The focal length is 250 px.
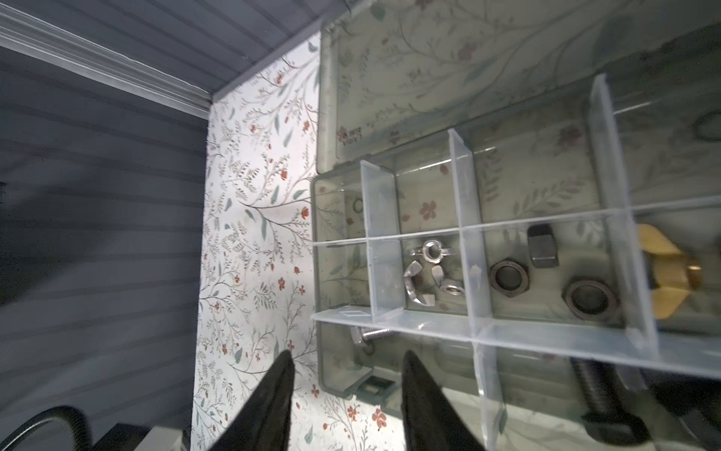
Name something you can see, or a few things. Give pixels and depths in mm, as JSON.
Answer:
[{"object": "black bolt", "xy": [601, 398], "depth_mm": 144}, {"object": "silver bolt", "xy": [371, 335], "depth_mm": 244}]

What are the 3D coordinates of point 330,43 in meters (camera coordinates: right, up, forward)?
(-0.022, 0.213, 0.328)

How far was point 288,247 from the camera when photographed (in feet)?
1.189

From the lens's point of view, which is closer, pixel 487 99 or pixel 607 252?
pixel 607 252

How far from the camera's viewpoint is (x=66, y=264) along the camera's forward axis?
0.451m

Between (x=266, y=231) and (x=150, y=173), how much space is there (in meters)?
0.349

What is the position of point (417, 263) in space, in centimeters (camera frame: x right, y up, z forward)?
(6.4, -3.8, 23.1)

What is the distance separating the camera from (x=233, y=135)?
48.6 centimetres

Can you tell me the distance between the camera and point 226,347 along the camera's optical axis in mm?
457

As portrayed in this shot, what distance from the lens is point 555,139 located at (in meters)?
0.178

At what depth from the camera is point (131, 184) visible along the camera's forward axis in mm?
521

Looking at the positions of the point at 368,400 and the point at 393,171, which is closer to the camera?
the point at 368,400

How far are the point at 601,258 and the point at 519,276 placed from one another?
45 millimetres

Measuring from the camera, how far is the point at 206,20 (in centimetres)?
39.6

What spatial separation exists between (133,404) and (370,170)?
0.683 meters

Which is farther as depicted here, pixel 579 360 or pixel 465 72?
pixel 465 72

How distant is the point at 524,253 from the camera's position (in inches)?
7.26

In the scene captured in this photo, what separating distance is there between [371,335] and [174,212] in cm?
55.1
